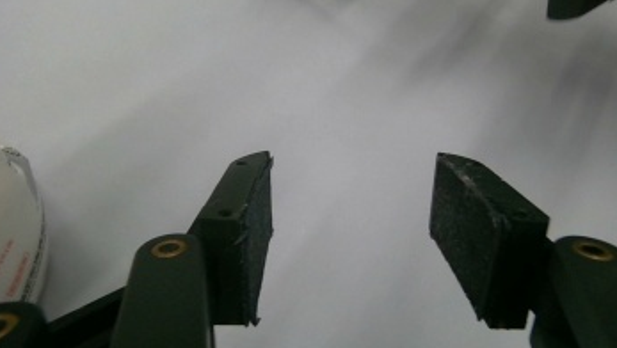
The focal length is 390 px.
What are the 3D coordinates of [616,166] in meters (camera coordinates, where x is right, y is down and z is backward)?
(0.198, -0.005, -0.243)

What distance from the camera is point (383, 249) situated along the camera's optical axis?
0.623 feet

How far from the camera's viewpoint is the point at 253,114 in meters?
0.206

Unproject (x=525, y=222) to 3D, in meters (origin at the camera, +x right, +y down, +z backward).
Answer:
(0.040, 0.009, -0.070)

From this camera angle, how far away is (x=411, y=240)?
0.195 meters

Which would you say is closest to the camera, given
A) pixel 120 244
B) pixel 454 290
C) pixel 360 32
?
pixel 120 244

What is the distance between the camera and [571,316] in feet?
0.191

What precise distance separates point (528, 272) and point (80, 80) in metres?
0.209

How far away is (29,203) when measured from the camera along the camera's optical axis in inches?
4.76

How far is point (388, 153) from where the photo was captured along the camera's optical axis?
0.698 ft

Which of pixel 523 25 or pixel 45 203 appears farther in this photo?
pixel 523 25

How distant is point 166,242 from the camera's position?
0.074 metres

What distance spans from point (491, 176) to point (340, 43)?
0.565 ft

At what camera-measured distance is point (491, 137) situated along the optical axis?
233mm

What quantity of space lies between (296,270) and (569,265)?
0.128 metres

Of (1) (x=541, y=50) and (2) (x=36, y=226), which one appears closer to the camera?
(2) (x=36, y=226)

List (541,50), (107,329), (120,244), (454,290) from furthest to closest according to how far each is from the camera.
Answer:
(541,50) > (454,290) > (120,244) > (107,329)

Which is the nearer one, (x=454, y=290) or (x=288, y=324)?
(x=288, y=324)

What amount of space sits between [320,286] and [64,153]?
0.133m

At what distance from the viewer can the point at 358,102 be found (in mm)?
223

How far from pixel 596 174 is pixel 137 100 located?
0.273 m

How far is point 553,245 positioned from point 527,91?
0.221 metres

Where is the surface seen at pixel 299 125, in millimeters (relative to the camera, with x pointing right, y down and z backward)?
(-5, -26, -209)
